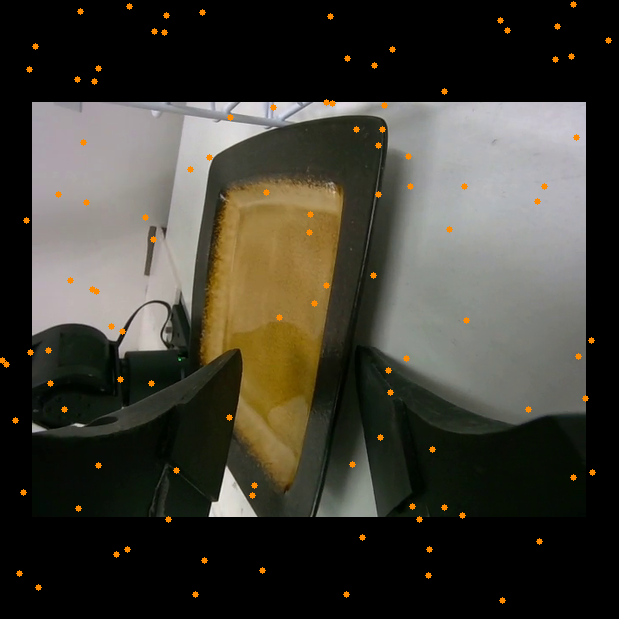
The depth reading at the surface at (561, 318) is 3 in.
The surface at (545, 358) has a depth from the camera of 3 in.
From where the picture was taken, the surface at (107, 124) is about 18 in away.
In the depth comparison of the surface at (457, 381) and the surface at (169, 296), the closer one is the surface at (457, 381).
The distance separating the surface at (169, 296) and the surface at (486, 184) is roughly 18 in.
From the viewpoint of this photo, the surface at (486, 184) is 4 in away.
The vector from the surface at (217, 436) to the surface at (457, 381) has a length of 3 in.
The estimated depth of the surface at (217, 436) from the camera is 4 in.
